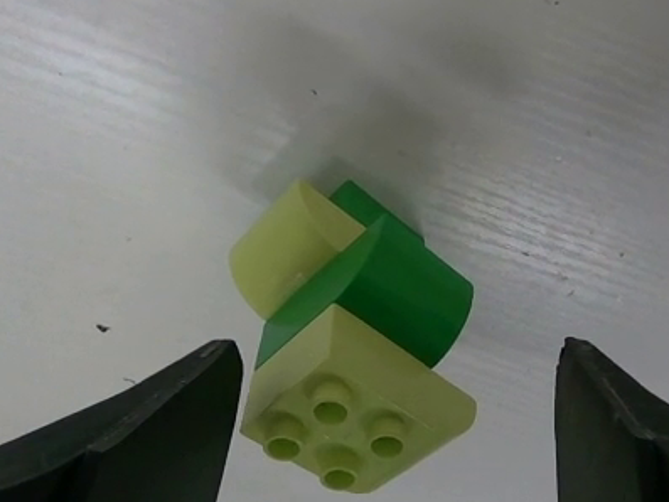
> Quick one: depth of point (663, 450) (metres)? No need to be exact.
Point (663, 450) sits about 0.08 metres away.
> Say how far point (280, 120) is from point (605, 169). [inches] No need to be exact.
Estimated: 4 inches.
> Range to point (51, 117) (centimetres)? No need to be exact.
Estimated at 19 centimetres.
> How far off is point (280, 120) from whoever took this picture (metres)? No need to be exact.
About 0.19 metres from the camera.
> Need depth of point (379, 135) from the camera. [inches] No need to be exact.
7 inches from the camera.
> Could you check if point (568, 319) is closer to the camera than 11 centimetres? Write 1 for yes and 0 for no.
0
